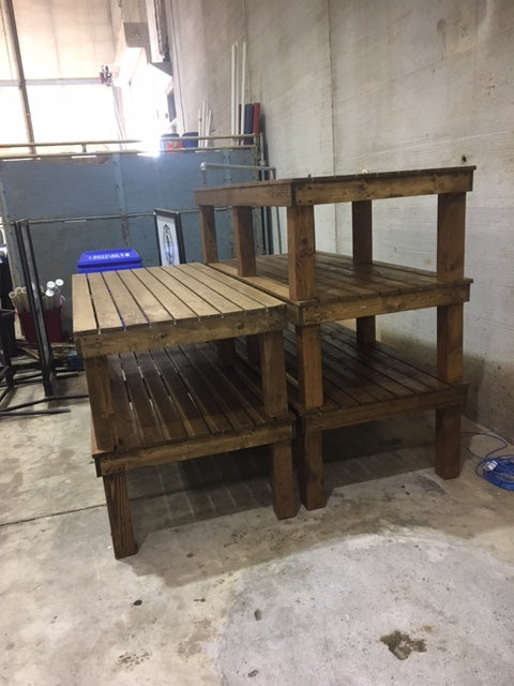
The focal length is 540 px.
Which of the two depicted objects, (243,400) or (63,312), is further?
(63,312)

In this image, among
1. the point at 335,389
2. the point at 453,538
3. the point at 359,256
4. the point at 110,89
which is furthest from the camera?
the point at 110,89

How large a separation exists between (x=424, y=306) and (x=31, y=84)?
1615cm

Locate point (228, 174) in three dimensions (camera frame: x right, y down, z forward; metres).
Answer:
(-0.33, -1.95, 6.27)

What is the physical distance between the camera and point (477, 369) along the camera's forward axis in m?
3.03

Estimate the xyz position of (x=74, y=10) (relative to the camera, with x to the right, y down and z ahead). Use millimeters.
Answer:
(-4992, -9091, 14859)

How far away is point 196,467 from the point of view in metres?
2.87

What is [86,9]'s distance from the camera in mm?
14938

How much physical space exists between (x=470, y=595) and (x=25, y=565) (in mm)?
1673

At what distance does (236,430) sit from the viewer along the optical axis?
2201mm

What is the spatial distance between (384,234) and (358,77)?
3.63 ft

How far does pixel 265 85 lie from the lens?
5.74m

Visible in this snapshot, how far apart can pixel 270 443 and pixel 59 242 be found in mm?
4629

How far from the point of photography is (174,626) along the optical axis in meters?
1.78

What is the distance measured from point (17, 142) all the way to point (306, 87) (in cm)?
1286

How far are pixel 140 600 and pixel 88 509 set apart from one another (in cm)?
75

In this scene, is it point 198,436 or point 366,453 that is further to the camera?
point 366,453

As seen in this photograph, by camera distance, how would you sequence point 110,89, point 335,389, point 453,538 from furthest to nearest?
point 110,89 > point 335,389 > point 453,538

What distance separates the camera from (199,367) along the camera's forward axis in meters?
3.04

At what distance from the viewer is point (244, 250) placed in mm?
2844

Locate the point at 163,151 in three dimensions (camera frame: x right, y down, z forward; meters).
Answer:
(-0.99, -2.02, 5.75)

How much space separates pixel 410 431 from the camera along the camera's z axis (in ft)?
10.1
